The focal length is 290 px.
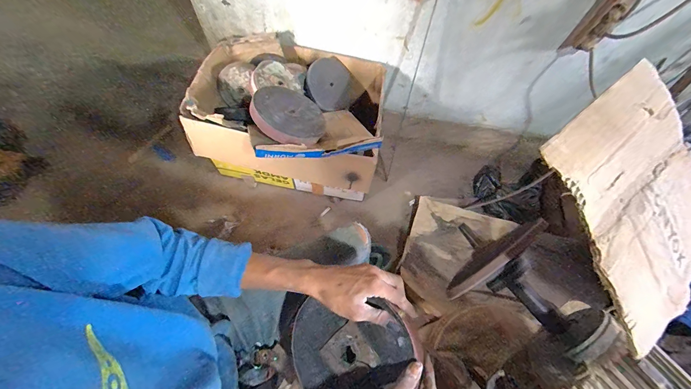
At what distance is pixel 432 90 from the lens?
1106mm

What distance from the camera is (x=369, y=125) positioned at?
3.932ft

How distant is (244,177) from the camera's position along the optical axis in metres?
1.118

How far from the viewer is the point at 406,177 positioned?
3.984ft

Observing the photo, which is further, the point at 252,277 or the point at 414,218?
the point at 414,218

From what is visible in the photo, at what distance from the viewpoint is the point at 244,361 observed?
498mm

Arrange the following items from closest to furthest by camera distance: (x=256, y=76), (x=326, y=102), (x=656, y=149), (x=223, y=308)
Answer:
(x=656, y=149) → (x=223, y=308) → (x=256, y=76) → (x=326, y=102)

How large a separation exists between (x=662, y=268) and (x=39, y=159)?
170.8 cm

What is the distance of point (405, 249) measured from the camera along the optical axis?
42.58 inches

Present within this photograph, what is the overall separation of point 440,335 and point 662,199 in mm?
483

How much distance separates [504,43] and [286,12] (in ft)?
2.288

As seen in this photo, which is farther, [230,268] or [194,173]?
[194,173]

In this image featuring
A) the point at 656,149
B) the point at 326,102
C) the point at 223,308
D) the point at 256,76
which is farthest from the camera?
the point at 326,102

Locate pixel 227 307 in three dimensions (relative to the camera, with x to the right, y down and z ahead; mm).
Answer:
(-217, 207, 539)

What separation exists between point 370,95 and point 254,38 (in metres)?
0.444

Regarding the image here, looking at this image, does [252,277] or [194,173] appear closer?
[252,277]

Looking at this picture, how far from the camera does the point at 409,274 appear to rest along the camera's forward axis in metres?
1.022

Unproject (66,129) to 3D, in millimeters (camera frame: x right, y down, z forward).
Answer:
(-1017, -239, 1070)

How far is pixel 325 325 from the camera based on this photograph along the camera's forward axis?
448 mm

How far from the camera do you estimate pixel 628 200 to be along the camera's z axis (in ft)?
0.846

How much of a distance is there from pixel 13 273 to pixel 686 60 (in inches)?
57.61

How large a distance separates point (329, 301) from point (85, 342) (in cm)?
23.8

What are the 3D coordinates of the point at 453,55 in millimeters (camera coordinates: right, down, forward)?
(353, -457, 963)
